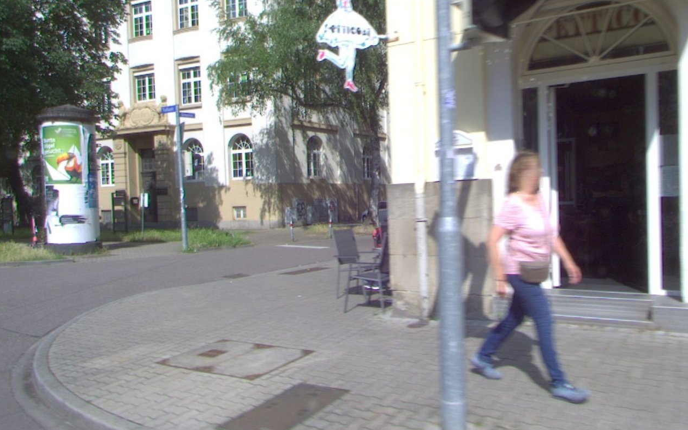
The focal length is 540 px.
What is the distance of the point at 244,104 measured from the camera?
24547mm

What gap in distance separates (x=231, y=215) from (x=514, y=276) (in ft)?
87.9

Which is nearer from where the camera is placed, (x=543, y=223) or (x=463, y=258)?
(x=463, y=258)

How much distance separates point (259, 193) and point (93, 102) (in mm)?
9336

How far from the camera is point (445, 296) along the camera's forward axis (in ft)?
19.9

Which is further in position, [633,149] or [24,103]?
[24,103]

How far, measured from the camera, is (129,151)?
32580mm

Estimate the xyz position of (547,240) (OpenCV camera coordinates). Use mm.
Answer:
(1468, 179, 3747)

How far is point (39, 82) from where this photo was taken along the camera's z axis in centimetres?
1849

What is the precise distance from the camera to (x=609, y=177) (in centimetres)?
1475

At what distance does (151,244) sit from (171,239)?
2.45 m

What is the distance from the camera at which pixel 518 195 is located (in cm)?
380

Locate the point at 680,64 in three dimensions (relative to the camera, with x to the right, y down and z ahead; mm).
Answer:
(3345, -1443, 5047)

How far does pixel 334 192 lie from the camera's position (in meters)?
31.8

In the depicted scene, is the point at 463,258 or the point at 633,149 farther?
the point at 633,149

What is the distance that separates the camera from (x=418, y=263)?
6.17m

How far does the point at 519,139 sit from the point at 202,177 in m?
27.1

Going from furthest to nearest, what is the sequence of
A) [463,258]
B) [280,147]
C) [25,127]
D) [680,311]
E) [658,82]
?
[280,147] → [25,127] → [658,82] → [680,311] → [463,258]

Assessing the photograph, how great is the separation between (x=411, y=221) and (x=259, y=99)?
23.5m

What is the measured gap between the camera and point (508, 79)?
18.7ft

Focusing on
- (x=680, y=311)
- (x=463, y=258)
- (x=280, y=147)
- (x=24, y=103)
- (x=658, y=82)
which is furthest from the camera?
(x=280, y=147)

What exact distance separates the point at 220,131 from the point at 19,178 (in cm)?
1908

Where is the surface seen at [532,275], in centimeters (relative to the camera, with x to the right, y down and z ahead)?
(131, 40, 362)
